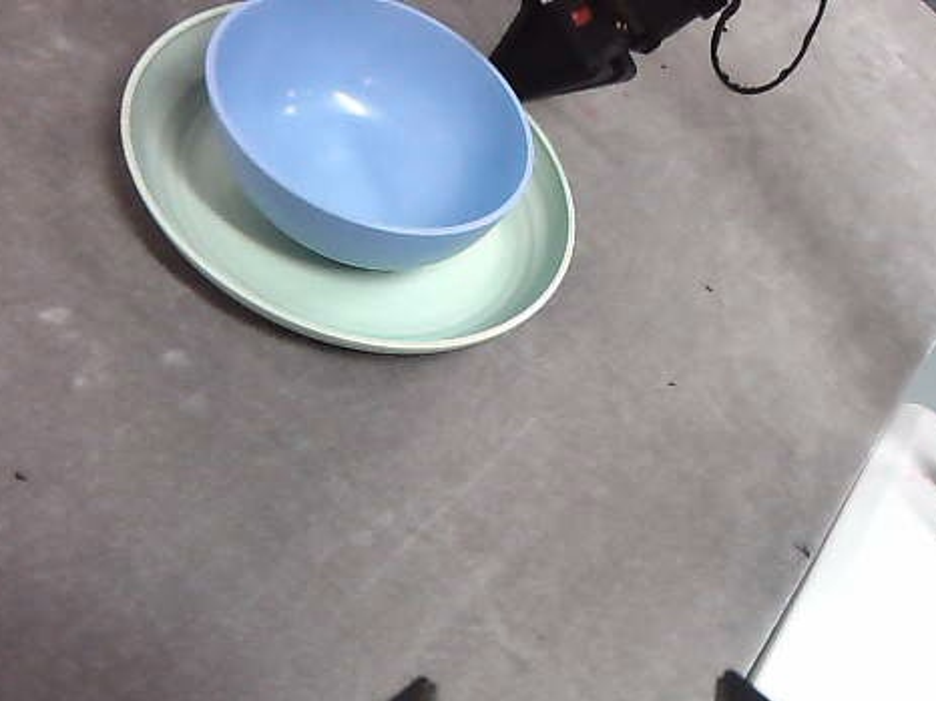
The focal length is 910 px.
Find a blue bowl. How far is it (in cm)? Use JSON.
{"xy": [378, 139], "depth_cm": 44.2}
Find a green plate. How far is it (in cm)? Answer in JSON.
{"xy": [458, 302], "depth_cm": 42.4}
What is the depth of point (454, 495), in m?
0.378
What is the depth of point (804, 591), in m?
0.433
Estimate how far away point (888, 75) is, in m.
0.733
